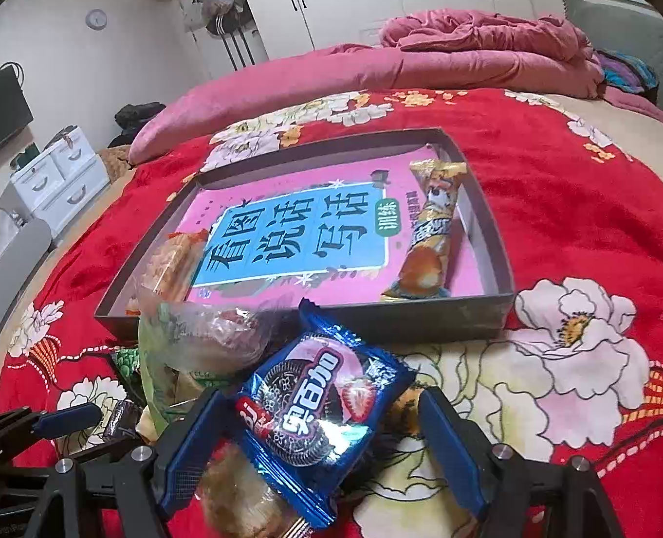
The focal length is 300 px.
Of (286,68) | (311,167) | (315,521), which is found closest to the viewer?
(315,521)

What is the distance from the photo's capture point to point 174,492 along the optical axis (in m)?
0.053

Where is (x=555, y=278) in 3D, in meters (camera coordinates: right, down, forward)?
(0.136, 0.001, 0.145)

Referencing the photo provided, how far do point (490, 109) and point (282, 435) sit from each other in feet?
1.521

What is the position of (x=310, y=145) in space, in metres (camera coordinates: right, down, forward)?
(-0.022, -0.139, 0.314)

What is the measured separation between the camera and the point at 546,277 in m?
0.149

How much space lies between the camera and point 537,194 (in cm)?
20.4

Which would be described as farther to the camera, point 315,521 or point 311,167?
point 311,167

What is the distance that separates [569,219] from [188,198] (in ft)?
1.309

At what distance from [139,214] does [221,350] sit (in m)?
0.386

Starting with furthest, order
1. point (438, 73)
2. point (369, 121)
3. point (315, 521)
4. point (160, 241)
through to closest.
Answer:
point (438, 73) > point (369, 121) > point (160, 241) > point (315, 521)

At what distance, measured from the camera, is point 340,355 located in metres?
0.114

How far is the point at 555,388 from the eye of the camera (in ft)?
0.335

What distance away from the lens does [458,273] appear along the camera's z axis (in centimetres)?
17.2

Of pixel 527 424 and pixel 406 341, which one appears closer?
pixel 527 424

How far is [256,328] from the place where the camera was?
125 mm

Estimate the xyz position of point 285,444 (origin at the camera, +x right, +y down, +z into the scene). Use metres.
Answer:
(-0.017, 0.062, 0.092)

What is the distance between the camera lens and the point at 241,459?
95 millimetres

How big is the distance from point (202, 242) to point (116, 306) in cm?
10.2

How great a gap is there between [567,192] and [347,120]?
289 mm

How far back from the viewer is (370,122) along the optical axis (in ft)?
1.189

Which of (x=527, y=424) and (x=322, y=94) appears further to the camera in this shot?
(x=322, y=94)

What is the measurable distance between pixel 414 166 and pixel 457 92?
0.368m
